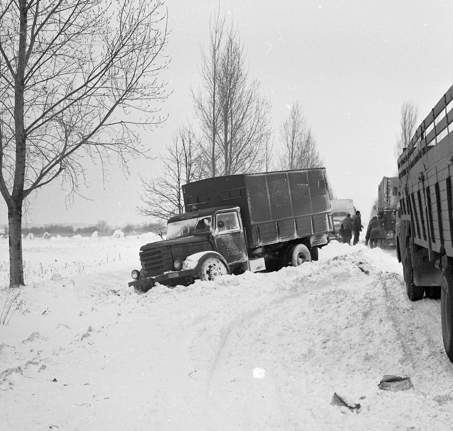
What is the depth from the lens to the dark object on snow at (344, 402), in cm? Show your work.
Edge pixels: (332, 397), (359, 409)
Actual size parallel to the image plane ≈ 25.6 cm
Size in the image = √((359 - 332)² + (409 - 397)²) = 30 px
Focal length ≈ 460 px
Distance from the camera = focal length · actual size / size in the image = 460 · 25.6 / 30 = 392.5 cm
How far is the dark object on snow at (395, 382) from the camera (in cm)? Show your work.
Edge pixels: (380, 381), (412, 385)
Actual size parallel to the image plane ≈ 30.7 cm
Size in the image = √((412 - 380)² + (385 - 381)²) = 32 px
Distance from the camera = focal length · actual size / size in the image = 460 · 30.7 / 32 = 441.3 cm
